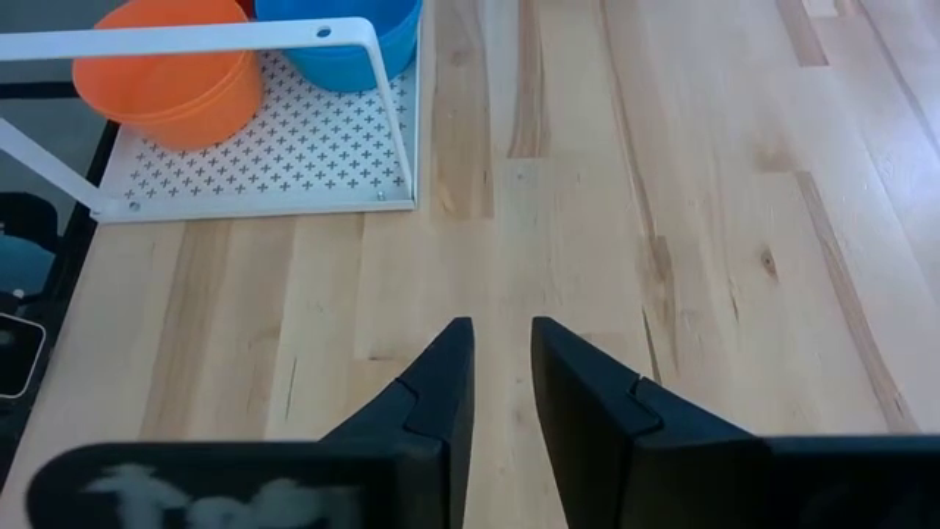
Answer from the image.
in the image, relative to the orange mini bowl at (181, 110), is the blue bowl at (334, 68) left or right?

Right

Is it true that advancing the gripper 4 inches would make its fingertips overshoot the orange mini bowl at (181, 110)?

No

